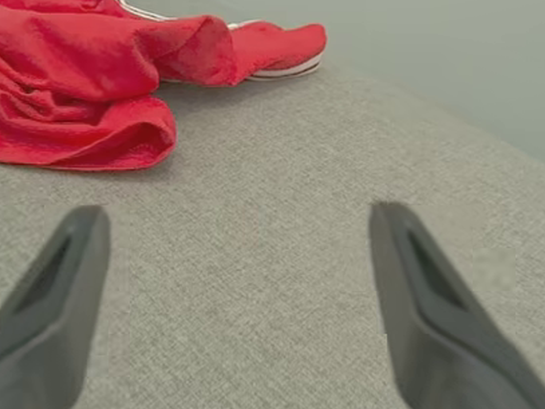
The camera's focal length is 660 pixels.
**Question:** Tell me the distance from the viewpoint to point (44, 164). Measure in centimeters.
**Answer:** 30.4 cm.

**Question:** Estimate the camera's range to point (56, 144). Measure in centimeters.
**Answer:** 31.0 cm.

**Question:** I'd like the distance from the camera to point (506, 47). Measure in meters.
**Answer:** 0.644 m.

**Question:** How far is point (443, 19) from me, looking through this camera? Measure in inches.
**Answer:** 26.4 in.

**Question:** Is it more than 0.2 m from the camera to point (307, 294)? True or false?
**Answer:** True.

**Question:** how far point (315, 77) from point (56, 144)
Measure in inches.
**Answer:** 7.3 in.

